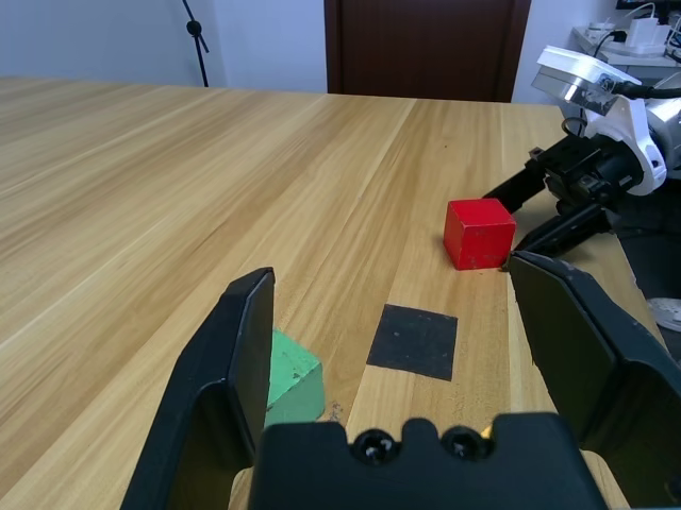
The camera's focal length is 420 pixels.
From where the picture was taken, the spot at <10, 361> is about 242mm away.
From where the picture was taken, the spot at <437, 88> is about 1823mm away.
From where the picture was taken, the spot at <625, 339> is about 77mm away.
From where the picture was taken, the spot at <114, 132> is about 572mm away.
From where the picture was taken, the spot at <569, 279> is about 95mm away.
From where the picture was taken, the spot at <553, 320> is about 98mm away.
